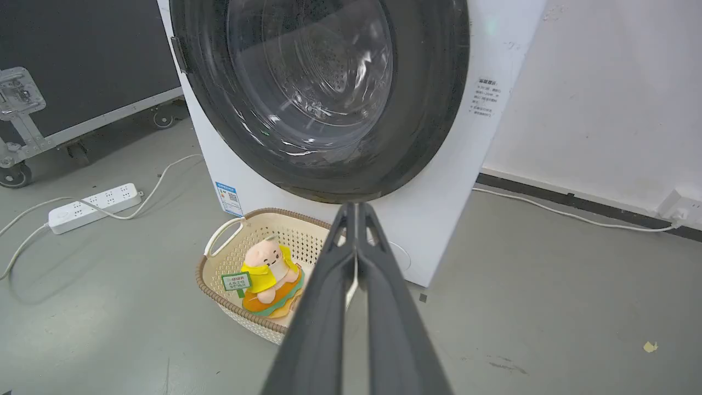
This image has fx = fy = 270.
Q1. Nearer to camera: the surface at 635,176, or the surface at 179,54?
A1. the surface at 179,54

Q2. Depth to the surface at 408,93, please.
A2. approx. 14.0 inches

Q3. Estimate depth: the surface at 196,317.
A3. approx. 22.9 inches

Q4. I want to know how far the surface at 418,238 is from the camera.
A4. approx. 21.4 inches

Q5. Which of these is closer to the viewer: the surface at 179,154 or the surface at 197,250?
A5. the surface at 197,250

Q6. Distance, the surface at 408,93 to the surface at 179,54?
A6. approx. 15.8 inches

